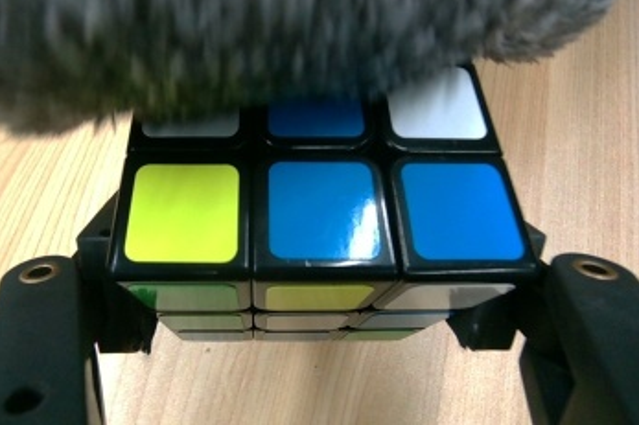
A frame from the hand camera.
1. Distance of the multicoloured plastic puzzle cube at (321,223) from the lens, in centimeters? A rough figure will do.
Approximately 7 cm.
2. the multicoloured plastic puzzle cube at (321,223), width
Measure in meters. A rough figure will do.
Looks like 0.07 m.
